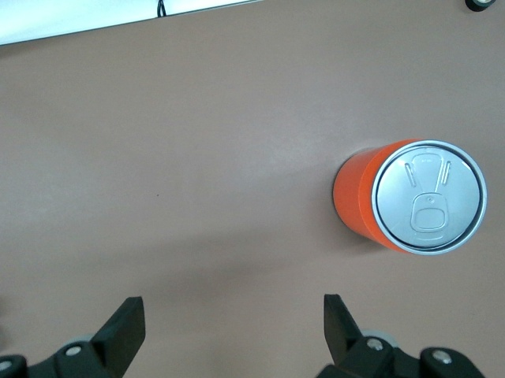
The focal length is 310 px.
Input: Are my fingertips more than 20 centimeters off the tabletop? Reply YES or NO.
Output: YES.
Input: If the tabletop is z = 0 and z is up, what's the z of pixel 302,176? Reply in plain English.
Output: Pixel 302,176 is 0 centimeters above the tabletop.
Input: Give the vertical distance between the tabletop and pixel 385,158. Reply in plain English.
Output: Pixel 385,158 is 20 centimeters above the tabletop.
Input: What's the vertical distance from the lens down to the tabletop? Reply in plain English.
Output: The lens's height over the tabletop is 64 centimeters.
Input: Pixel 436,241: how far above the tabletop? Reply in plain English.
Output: Pixel 436,241 is 20 centimeters above the tabletop.
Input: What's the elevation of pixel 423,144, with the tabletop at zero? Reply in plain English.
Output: Relative to the tabletop, the height of pixel 423,144 is 20 centimeters.
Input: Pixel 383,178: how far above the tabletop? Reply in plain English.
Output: Relative to the tabletop, the height of pixel 383,178 is 20 centimeters.
